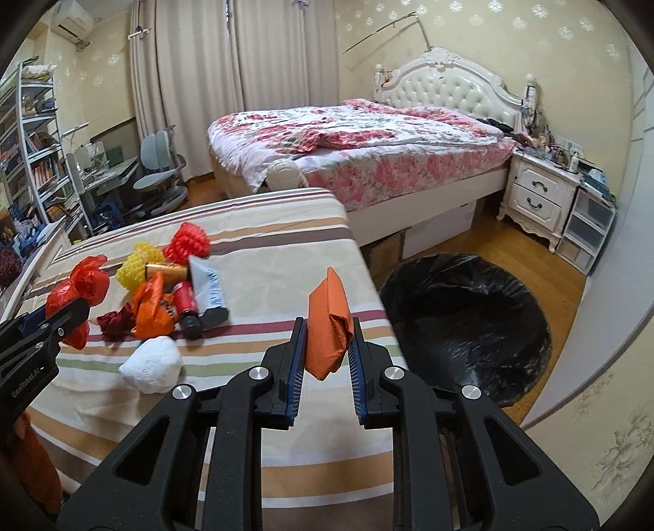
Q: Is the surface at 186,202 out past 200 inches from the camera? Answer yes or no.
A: No
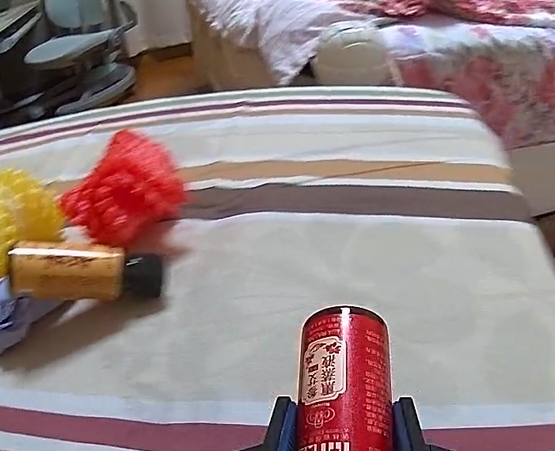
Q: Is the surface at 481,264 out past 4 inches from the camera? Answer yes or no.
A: Yes
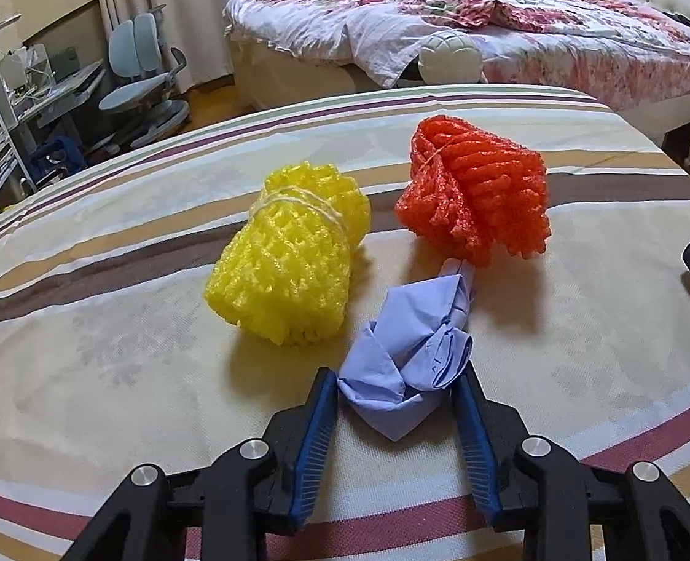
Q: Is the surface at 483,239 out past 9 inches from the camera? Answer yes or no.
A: No
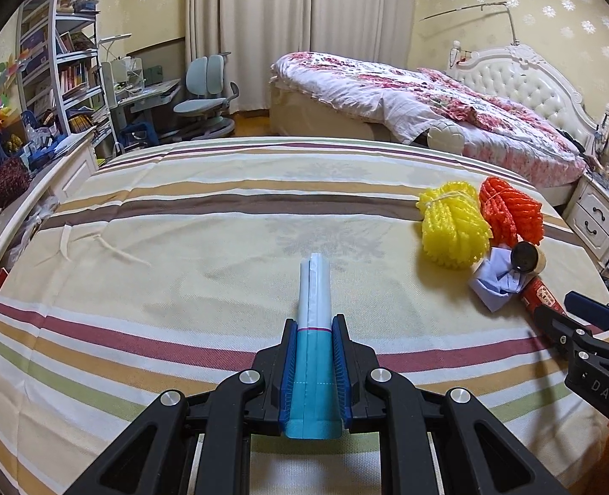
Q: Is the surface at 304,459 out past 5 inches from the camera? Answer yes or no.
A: No
